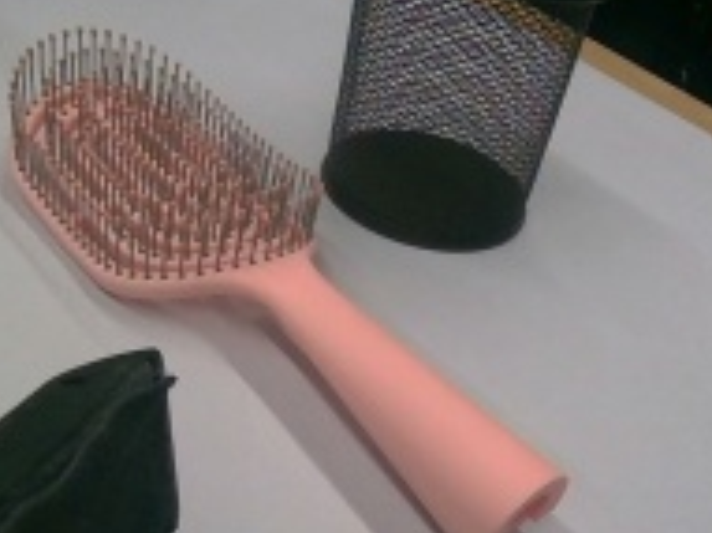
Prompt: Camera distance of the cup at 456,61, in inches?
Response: It's 10.3 in away.

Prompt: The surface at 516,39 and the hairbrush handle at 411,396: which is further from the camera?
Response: The surface at 516,39.

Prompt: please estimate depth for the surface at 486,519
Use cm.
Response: 17.4 cm, roughly.

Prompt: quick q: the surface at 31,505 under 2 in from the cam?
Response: no

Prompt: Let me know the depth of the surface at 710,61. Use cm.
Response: Depth: 196.6 cm.

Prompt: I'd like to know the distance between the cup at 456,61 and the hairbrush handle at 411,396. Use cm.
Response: It's about 11.9 cm.

